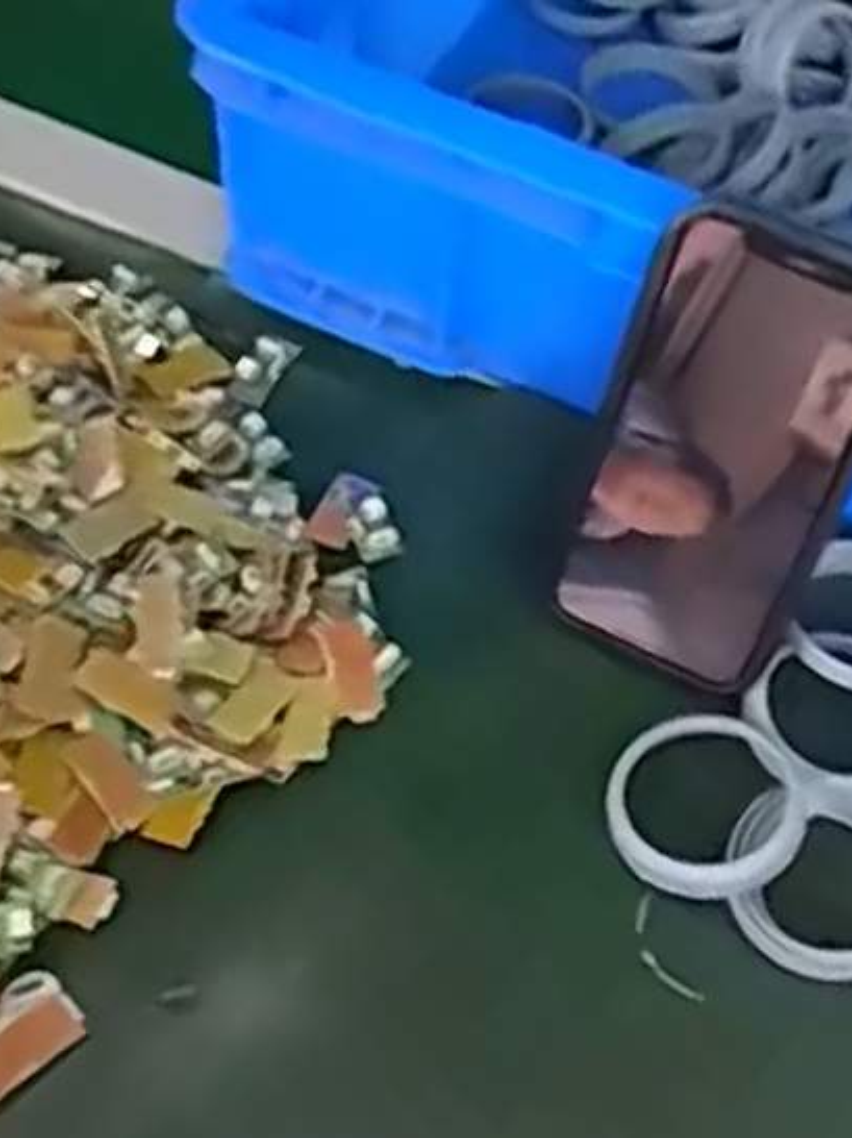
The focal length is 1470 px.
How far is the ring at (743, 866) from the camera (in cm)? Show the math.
Edges: (603, 807), (807, 807)
Physical size ≈ 6.1 cm
Size in the image = 807 − 603 = 204 px
Distance from the camera = focal length × physical size ÷ size in the image = 1470 × 6.1 ÷ 204 = 44.0 cm
